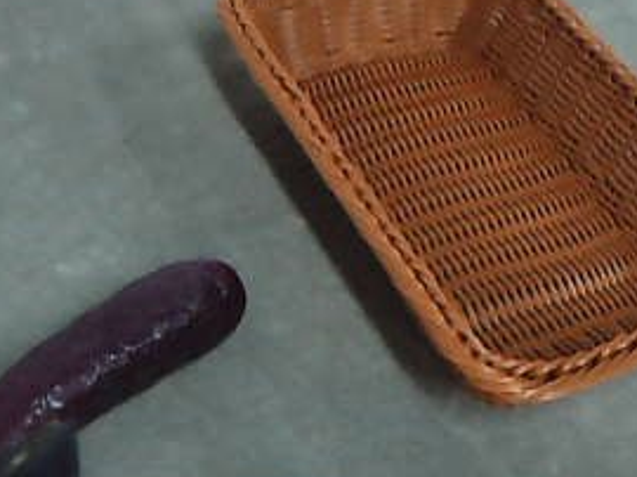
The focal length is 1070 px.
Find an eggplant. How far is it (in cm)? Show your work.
Position in the image: (185, 305)
Opposite edges: (42, 342), (90, 421)
Size in the image = √((90 − 42)² + (421 − 342)²) = 92 px
Physical size ≈ 3.7 cm
Depth = focal length × physical size / size in the image = 1070 × 3.7 / 92 = 43.0 cm
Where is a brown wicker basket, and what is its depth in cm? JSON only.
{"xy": [562, 234], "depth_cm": 56.8}
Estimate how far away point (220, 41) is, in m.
0.629
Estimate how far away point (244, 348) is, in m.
0.485
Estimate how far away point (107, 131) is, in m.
0.560
